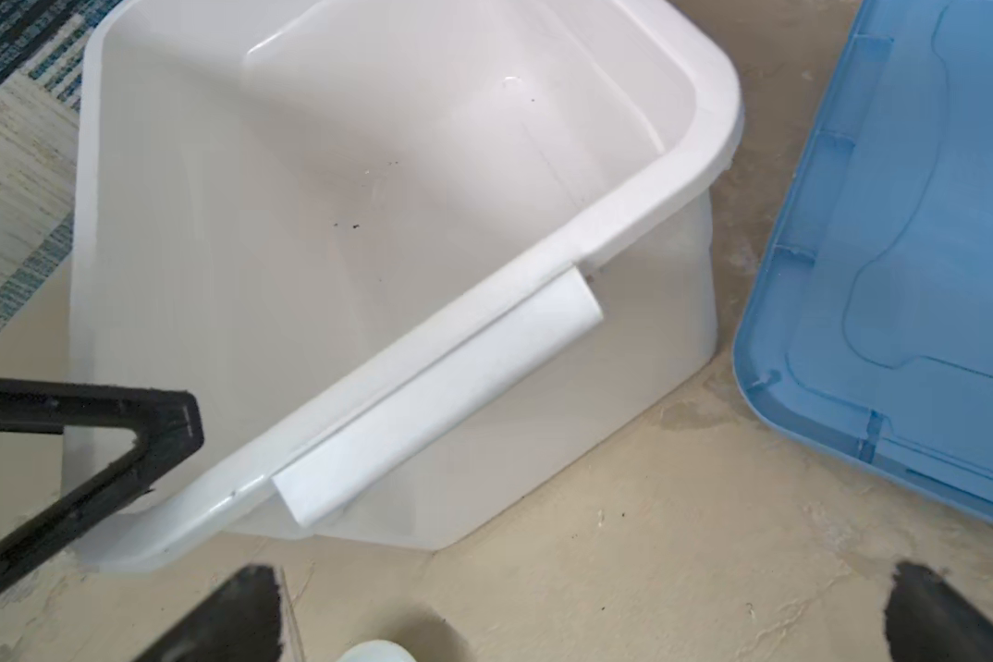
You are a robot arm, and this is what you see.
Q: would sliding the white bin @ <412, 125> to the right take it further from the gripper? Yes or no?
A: no
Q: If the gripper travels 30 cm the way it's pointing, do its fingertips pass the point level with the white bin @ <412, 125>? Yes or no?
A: no
